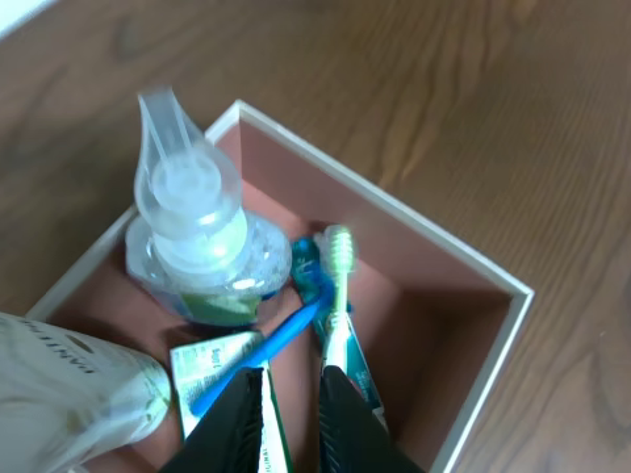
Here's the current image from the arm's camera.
**Which is closer to the gripper's jaws: the teal packet near <308, 270>, or the toothpaste near <203, 359>?**
the toothpaste

